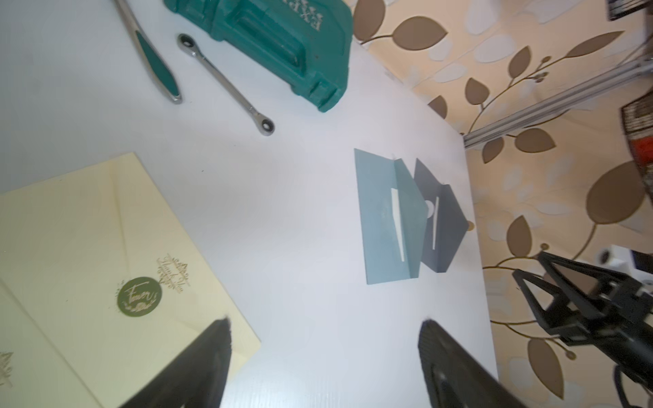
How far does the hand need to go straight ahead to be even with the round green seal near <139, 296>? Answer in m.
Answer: 0.078 meters or so.
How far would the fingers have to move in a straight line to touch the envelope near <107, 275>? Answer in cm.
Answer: Distance is 20.2 centimeters.
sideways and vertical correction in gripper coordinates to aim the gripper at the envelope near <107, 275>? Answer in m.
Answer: The alignment correction needed for the envelope near <107, 275> in the gripper's frame is 0.180 meters to the left and 0.046 meters down.
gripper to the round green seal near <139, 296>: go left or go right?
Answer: I'd say left.
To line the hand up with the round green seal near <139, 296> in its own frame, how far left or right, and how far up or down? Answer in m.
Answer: Go 0.159 meters to the left and 0.066 meters down.
